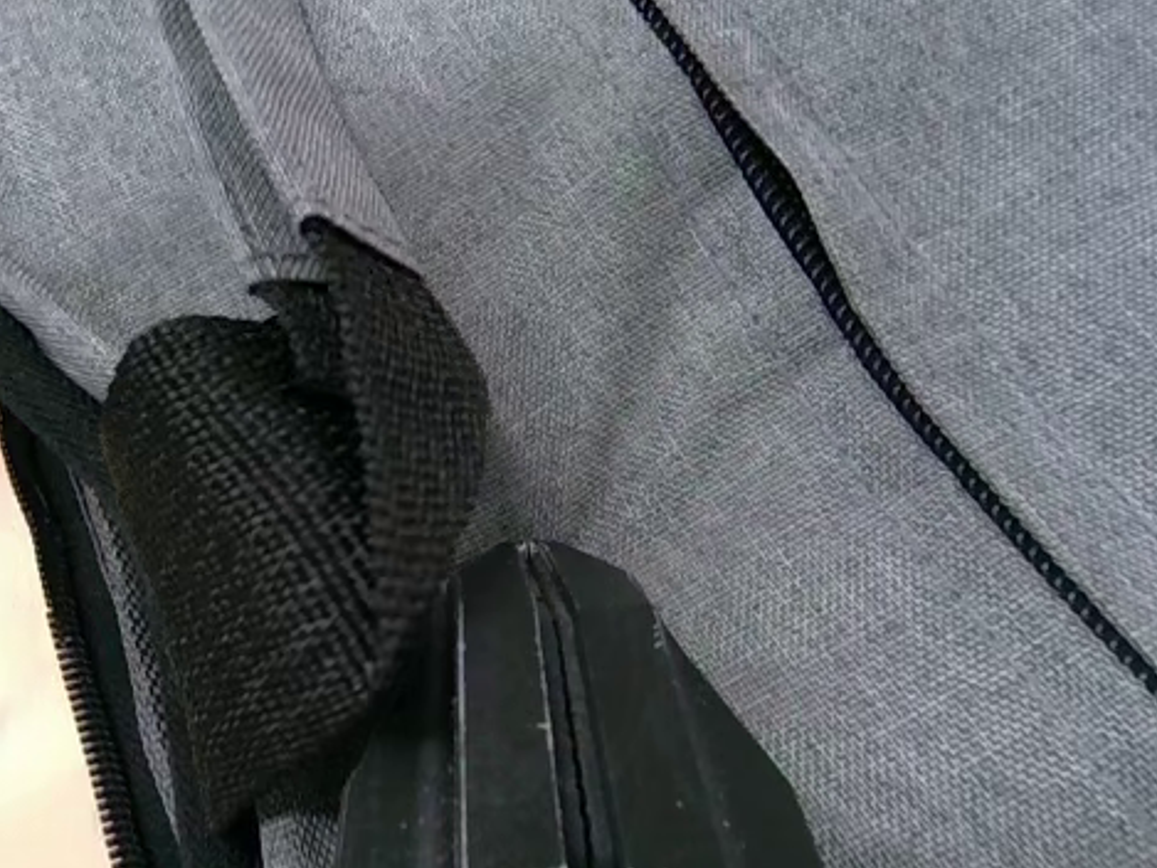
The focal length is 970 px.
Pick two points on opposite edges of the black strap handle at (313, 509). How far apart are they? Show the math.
True size ~ 3.2 cm
Edge pixels: (137, 562), (480, 460)
Size in the image = sqrt((480 - 137)**2 + (562 - 460)**2) = 358 px
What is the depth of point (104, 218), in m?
0.106
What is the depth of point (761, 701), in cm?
8.7
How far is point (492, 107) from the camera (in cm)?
11.1
